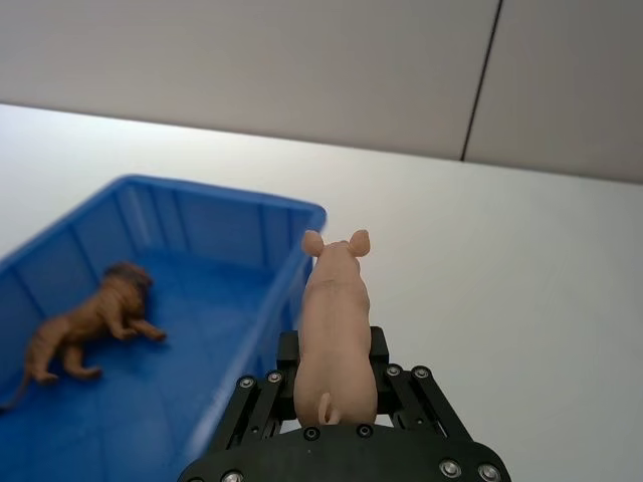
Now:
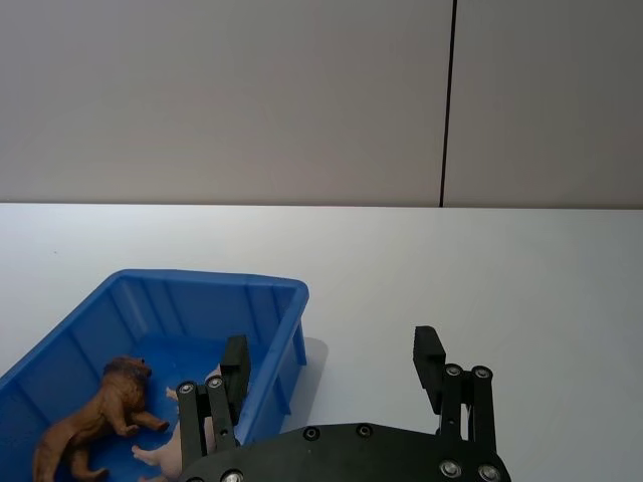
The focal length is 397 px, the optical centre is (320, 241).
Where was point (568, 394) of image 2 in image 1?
[574, 352]
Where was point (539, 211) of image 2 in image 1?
[562, 178]
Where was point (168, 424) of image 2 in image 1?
[165, 335]
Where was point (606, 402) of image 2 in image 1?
[611, 364]
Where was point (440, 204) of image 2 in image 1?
[461, 158]
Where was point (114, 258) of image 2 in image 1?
[116, 170]
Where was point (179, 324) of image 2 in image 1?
[183, 240]
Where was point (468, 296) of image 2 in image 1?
[482, 250]
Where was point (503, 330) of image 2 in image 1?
[515, 286]
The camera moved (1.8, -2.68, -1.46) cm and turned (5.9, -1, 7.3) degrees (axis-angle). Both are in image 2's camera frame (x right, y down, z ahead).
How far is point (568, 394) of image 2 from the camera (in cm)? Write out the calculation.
In image 1: (574, 352)
Lens distortion: small
Corrected for the turn = (574, 352) rotated by (-5.9, 1, -7.3) degrees = (607, 363)
Parallax in x = 607 - 568 = 39 px
Pixels from centre = 607 - 320 = 287 px
Depth = (focal length * move right - pixels from centre * move ahead) / parallax = (397 * 1.8 - 287 * (-1.46)) / 39 = (714.6 - (-419.02)) / 39 = 1133.62 / 39 = 29.1 cm
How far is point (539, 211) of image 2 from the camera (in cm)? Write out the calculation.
In image 1: (562, 178)
Lens distortion: small
Corrected for the turn = (562, 178) rotated by (-5.9, 1, -7.3) degrees = (561, 188)
Parallax in y = 188 - 211 = -23 px
Pixels from centre = 188 - 241 = -53 px
Depth = (focal length * move down - pixels from centre * move ahead) / parallax = (397 * (-2.68) - (-53) * (-1.46)) / (-23) = (-1063.96 - 77.38) / (-23) = -1141.34 / (-23) = 49.6 cm
